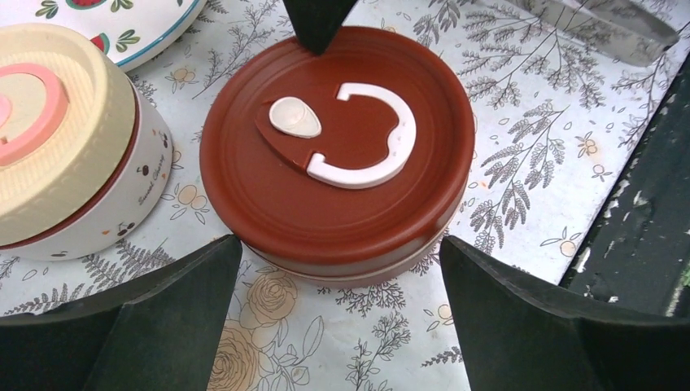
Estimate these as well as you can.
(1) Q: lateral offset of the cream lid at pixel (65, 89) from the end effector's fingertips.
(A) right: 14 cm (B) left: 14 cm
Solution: (B)
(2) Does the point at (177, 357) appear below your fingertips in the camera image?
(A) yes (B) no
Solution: (A)
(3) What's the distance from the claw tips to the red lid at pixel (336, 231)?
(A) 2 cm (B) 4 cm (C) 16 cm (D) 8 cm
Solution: (A)
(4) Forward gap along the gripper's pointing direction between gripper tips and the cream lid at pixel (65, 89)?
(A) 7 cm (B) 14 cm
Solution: (A)
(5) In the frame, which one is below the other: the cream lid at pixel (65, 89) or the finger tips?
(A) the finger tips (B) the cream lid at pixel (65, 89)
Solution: (A)
